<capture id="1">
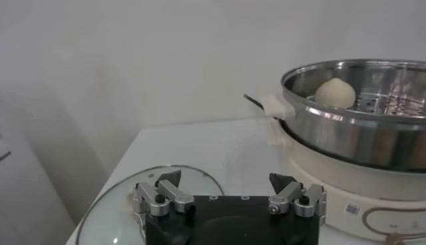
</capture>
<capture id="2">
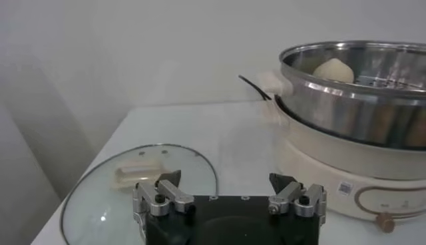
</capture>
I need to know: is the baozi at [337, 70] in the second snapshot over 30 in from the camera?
no
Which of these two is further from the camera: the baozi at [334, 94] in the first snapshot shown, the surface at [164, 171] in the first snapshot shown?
the surface at [164, 171] in the first snapshot shown
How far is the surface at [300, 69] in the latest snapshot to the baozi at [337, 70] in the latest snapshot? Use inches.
around 2.6 in
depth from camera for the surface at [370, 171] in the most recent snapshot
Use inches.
around 10.9 in
